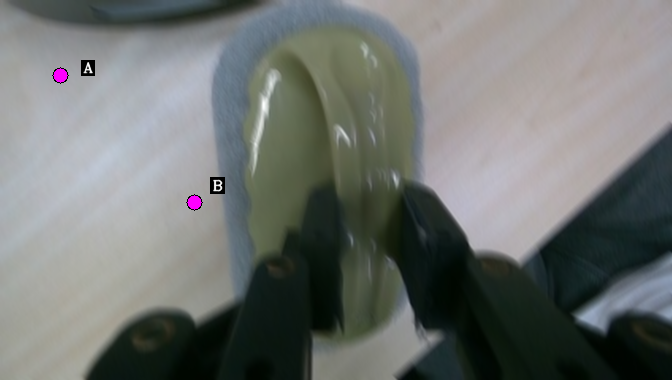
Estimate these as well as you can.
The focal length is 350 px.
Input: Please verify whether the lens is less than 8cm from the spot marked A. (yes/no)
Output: No.
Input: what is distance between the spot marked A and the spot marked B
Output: Around 7.8cm.
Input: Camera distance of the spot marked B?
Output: Around 17.2cm.
